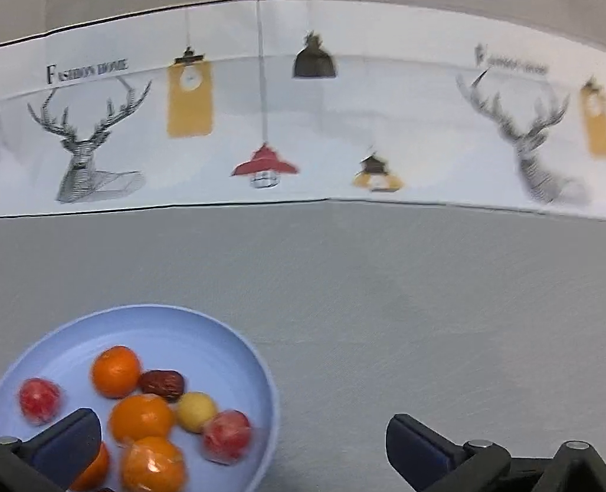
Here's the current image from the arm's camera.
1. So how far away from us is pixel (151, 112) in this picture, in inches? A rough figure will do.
Maybe 22 in.
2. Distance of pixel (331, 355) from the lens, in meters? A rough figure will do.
Estimated at 0.32 m.
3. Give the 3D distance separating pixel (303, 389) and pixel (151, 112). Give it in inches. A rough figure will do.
About 17 in.
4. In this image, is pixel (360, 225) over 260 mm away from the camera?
Yes
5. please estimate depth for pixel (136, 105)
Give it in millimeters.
It's about 563 mm away.
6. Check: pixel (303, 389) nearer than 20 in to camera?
Yes
